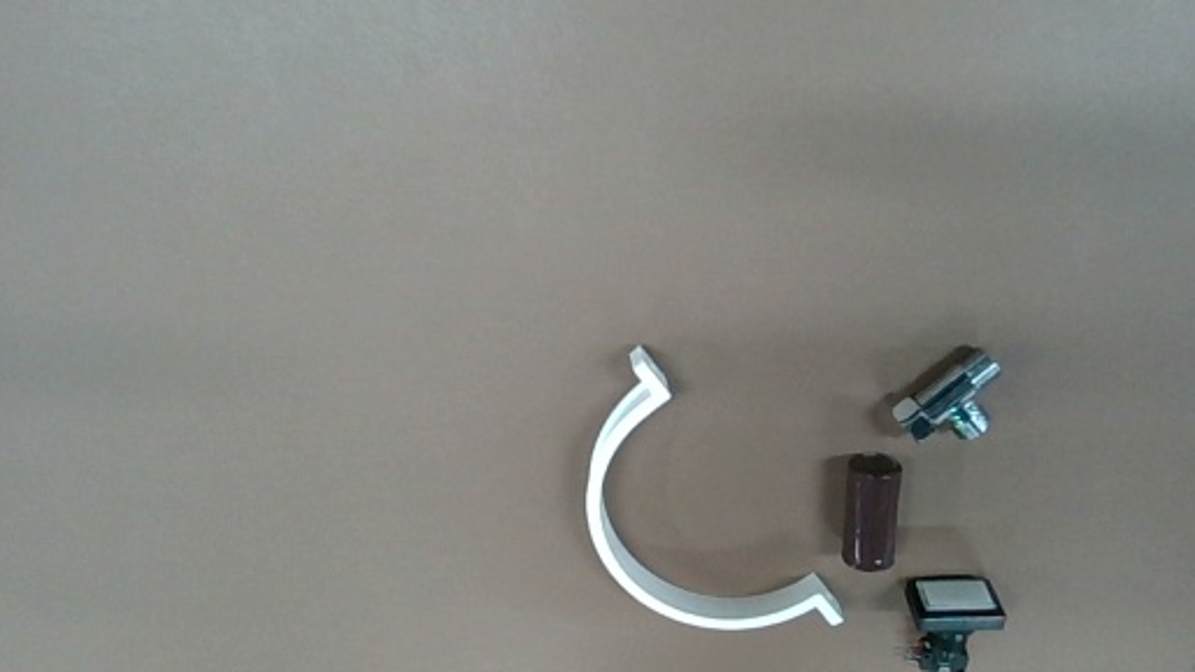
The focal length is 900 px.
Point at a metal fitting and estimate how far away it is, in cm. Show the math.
Position in the image: (942, 398)
Endpoints: (916, 441), (996, 366)
Size in the image = √((996 - 916)² + (441 - 366)²) = 110 px
Physical size ≈ 5.6 cm
Depth = focal length · physical size / size in the image = 900 · 5.6 / 110 = 45.8 cm
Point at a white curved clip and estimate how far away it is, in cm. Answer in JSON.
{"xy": [803, 596], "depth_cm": 53.0}
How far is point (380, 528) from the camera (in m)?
0.529
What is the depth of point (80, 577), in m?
0.542
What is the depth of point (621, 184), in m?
0.453
